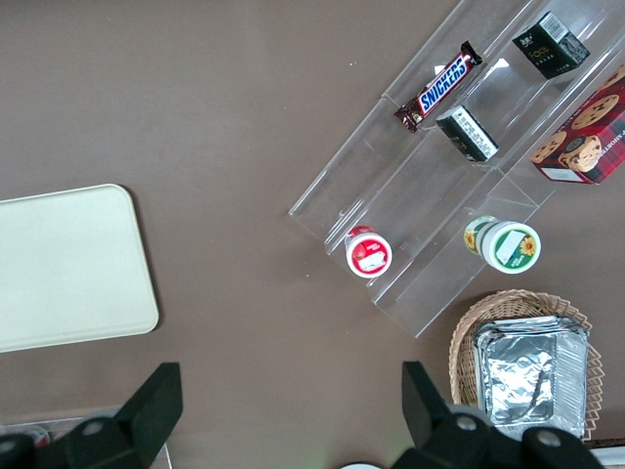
In three-dimensional space, how far apart are point 83,311 and the tray located at 69,264?
(1) 0.08 metres
(2) 0.23 metres
(3) 0.12 metres
(4) 0.16 metres
Answer: (1)
Compute the depth of the tray located at 69,264 in camera coordinates.
(1) 0.64 metres
(2) 0.40 metres
Answer: (1)
Is point 456,379 or is point 153,404 the farther one from the camera?
(1) point 456,379
(2) point 153,404
Answer: (1)
What margin of depth does point 522,212 have over point 437,419?
(1) 0.42 metres
(2) 0.76 metres
(3) 2.49 metres
(4) 1.38 metres
Answer: (1)
Tell me the distance from the viewpoint to point 333,113.
(1) 0.27 metres
(2) 0.59 metres
(3) 0.40 metres
Answer: (2)
Point 186,330 — depth?
(1) 0.66 metres
(2) 0.32 metres
Answer: (1)
I'd like the distance from the camera to point 83,311.
(1) 0.43 metres
(2) 0.99 metres
(3) 0.29 metres
(4) 0.66 metres
Answer: (4)
